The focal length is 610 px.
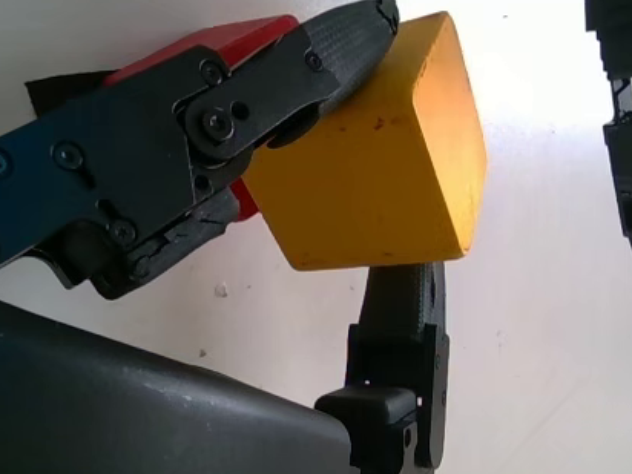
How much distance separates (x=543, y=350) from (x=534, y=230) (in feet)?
0.322

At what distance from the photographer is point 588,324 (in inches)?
18.39

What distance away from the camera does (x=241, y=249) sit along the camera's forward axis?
246mm

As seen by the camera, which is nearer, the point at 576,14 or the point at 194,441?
the point at 194,441

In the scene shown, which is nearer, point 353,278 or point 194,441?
point 194,441

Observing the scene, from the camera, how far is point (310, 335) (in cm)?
28.0

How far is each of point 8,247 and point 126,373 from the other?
2.3 centimetres

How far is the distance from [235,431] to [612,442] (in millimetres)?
582

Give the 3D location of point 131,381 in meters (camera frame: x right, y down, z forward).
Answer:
(-0.020, 0.016, 0.064)

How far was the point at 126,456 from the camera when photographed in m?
0.062

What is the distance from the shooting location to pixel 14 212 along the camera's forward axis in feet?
0.239

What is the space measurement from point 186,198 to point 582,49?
1.171 ft

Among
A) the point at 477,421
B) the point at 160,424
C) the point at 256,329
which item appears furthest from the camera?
the point at 477,421

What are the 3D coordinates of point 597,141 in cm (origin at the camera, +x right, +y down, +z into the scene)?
(18.9, -6.4, 41.4)

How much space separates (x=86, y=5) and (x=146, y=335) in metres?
0.114

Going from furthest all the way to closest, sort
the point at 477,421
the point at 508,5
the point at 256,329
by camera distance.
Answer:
the point at 477,421
the point at 508,5
the point at 256,329

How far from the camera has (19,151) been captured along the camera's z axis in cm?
7.4

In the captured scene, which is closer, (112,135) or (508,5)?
(112,135)

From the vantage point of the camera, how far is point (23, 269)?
19.0 centimetres

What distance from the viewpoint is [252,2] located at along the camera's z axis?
0.743 ft

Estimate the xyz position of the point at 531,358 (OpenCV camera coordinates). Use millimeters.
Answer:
(151, 85, 422)

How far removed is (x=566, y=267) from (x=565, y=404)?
12.2cm

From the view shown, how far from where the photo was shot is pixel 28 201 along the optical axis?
0.074m
